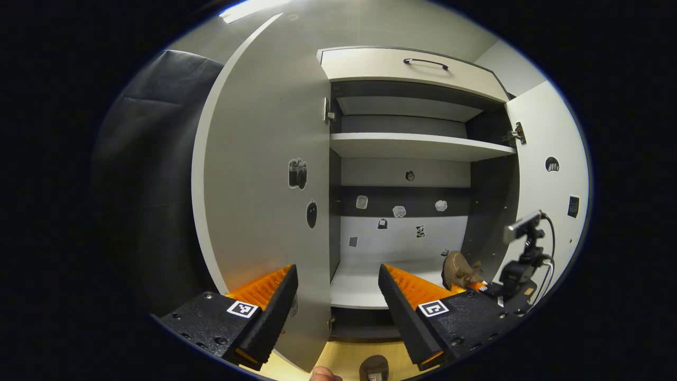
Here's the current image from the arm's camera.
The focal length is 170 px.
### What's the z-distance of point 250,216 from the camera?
It's about 0.114 metres away.

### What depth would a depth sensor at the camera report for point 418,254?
Roughly 0.554 metres.

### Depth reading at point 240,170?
About 0.104 metres from the camera.

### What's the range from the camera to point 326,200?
The depth is 0.317 metres.

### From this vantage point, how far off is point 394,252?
0.575 metres or so.

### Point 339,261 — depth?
Close to 0.595 metres.

